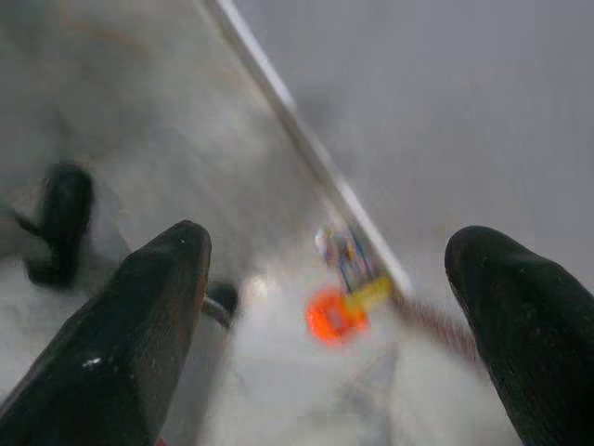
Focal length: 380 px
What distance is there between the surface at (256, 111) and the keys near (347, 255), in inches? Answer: Approximately 11.3 in
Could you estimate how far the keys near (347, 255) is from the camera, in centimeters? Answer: Approximately 63.7 cm
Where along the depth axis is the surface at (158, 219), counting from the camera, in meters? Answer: Approximately 0.620 m
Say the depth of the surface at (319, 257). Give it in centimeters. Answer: Approximately 63.8 cm
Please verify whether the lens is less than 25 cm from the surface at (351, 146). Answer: No
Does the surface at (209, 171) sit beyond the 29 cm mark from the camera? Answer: Yes
